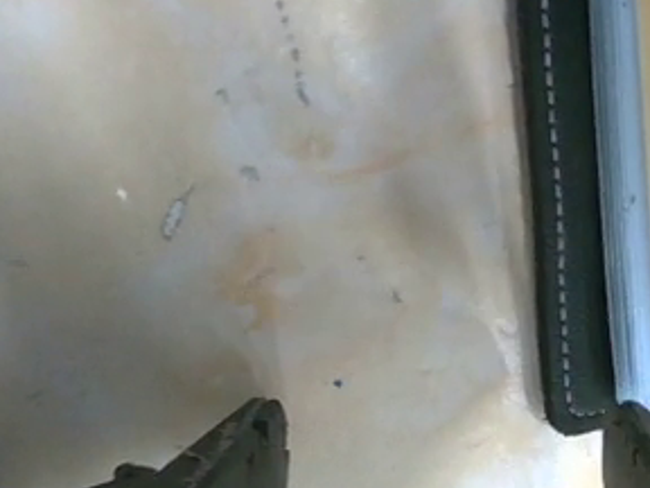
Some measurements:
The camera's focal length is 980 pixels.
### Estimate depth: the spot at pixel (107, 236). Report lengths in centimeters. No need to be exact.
The depth is 14 centimeters.

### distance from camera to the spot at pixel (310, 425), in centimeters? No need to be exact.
Maybe 16 centimeters.

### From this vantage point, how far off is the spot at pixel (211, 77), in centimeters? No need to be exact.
That's 15 centimeters.

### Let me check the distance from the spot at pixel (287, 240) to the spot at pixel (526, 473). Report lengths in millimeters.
I get 60 millimeters.

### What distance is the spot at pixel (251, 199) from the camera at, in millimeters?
About 150 millimeters from the camera.

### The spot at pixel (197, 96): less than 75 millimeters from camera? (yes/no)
no

